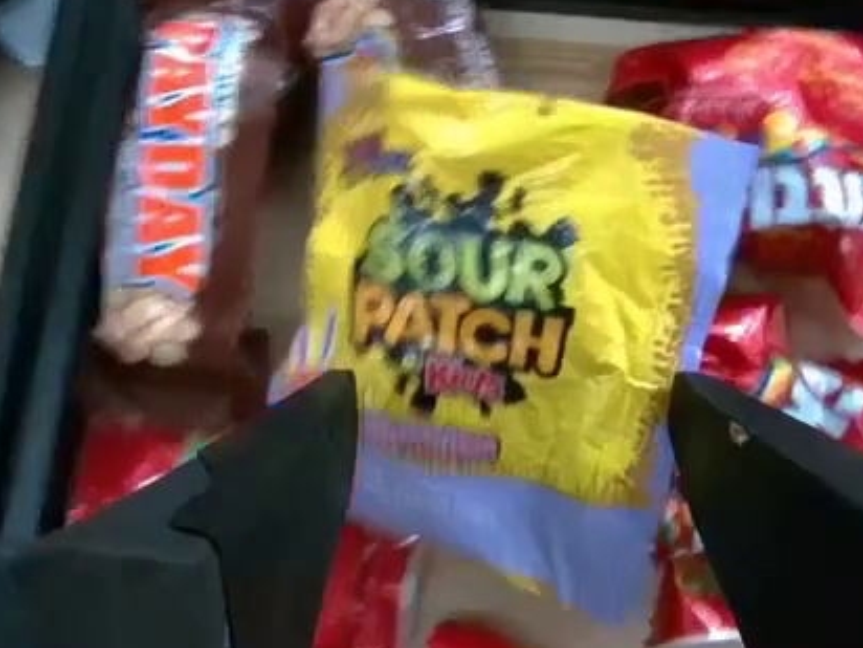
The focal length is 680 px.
Judging by the image, how wide do you think the packet @ (524, 238) is (cm)? Reply in plain English. I'd say 6.3 centimeters.
Give the depth of the packet @ (524, 238) relative to the camera. In cm, please. Reply in plain English. The packet @ (524, 238) sits about 10.7 centimeters away.
